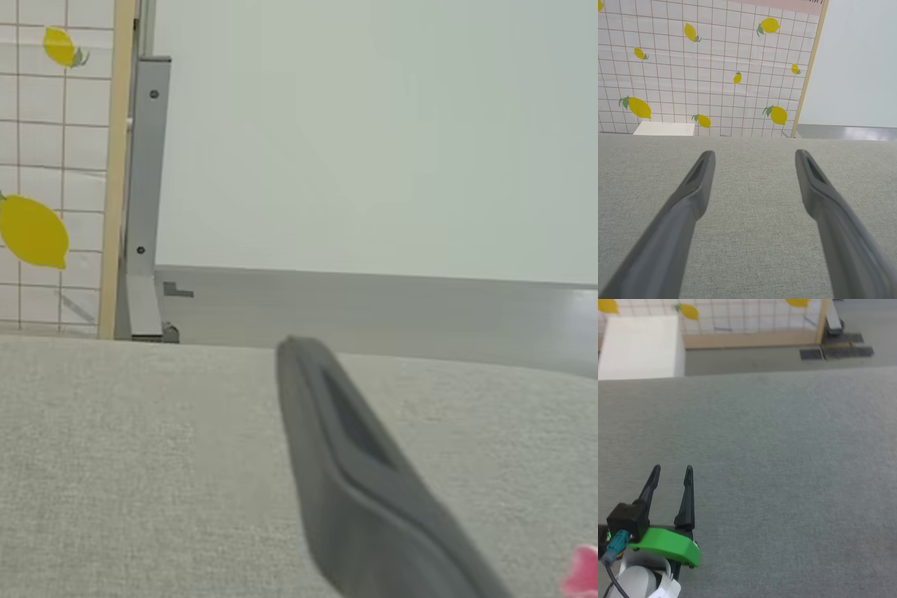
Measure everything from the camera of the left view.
* **range the surface at (578, 49) to the surface at (483, 38):** 11.6 cm
* **range the surface at (215, 331) to the surface at (52, 282):** 27.7 cm
* **range the surface at (507, 103) to the surface at (531, 136):** 5.8 cm
* **range to the surface at (465, 348):** 118.1 cm
* **the surface at (215, 331) distance from lens:** 108.2 cm
* **the surface at (52, 282) distance from viewpoint:** 87.2 cm
* **range to the surface at (531, 136):** 107.9 cm
* **depth at the surface at (578, 49):** 103.2 cm
